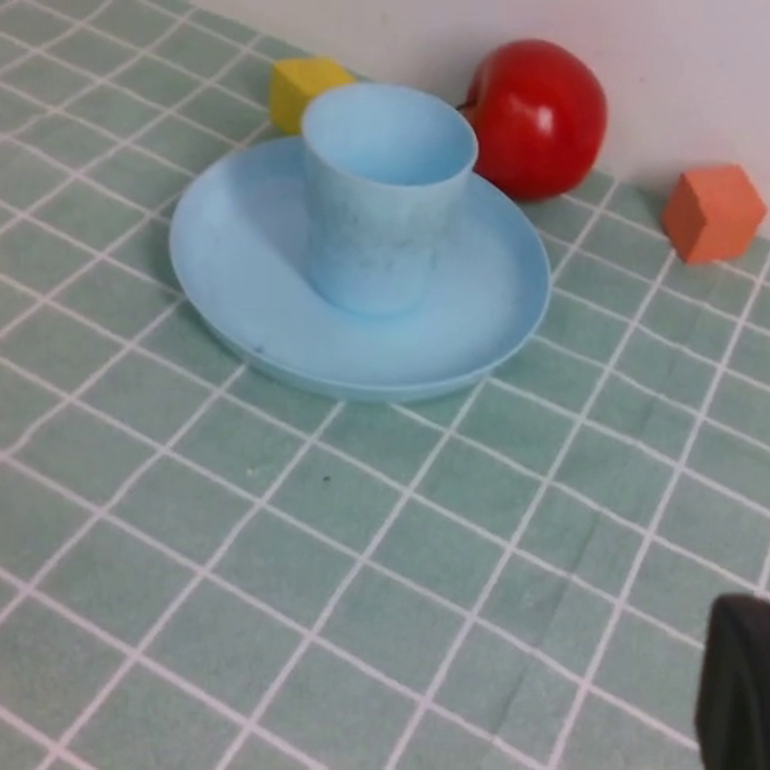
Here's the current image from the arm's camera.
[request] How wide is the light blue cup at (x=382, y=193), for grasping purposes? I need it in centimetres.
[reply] 7 centimetres
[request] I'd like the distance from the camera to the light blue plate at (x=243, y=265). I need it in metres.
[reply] 0.48 metres
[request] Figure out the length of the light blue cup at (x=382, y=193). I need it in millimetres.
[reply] 105 millimetres
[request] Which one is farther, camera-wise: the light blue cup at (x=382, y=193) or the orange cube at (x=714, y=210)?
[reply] the orange cube
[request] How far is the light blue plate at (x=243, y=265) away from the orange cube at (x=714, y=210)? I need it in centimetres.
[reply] 25 centimetres
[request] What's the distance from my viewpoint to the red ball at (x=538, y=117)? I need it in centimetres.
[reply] 51 centimetres
